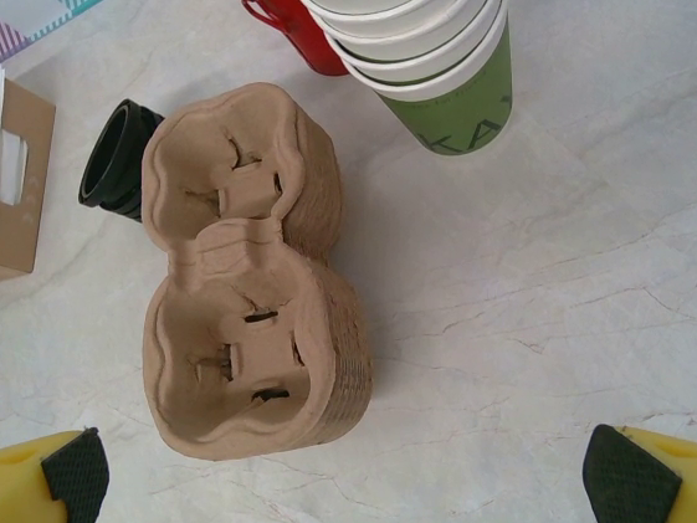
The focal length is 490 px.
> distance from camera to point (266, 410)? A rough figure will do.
246 millimeters
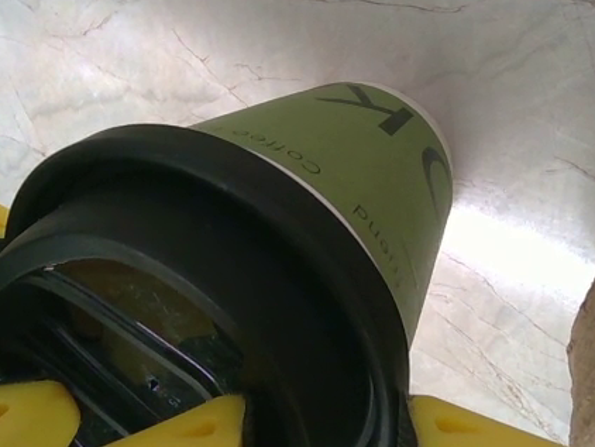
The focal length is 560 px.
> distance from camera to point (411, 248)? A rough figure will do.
117 millimeters
